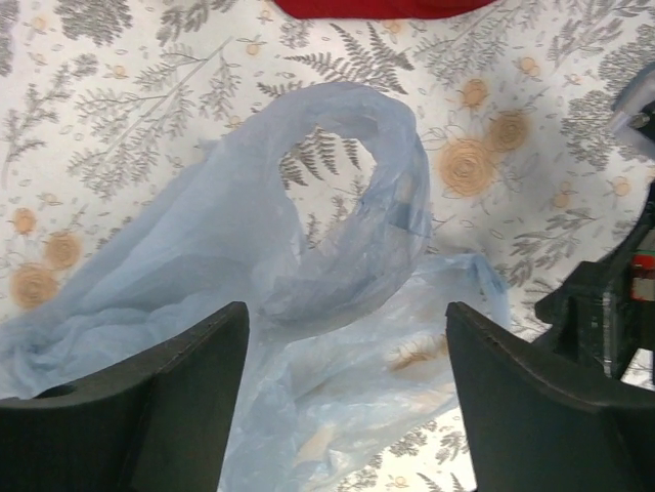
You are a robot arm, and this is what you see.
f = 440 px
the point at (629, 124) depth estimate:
15.6 cm
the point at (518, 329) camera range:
34.0 cm
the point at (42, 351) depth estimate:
32.2 cm
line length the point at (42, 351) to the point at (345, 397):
22.5 cm
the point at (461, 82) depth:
32.9 cm
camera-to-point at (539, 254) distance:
33.4 cm
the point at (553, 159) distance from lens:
32.7 cm
